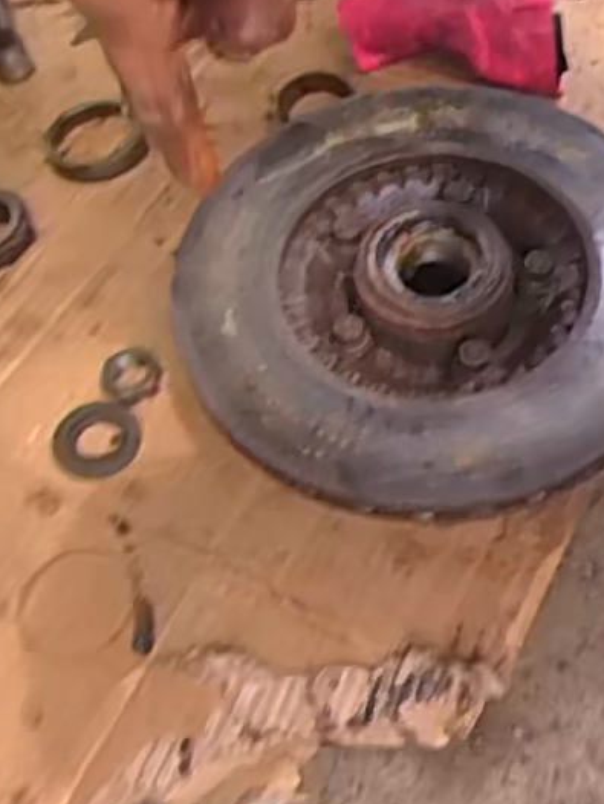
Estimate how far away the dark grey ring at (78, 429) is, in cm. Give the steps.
Opposite edges: (51, 440), (142, 440)
Physical size ≈ 4.8 cm
Size in the image = 142 - 51 = 91 px
Focal length ≈ 990 px
Distance = focal length * physical size / size in the image = 990 * 4.8 / 91 = 52.2 cm
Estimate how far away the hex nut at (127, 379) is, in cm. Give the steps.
Opposite edges: (99, 376), (163, 376)
Physical size ≈ 3.5 cm
Size in the image = 163 - 99 = 64 px
Distance = focal length * physical size / size in the image = 990 * 3.5 / 64 = 54.1 cm
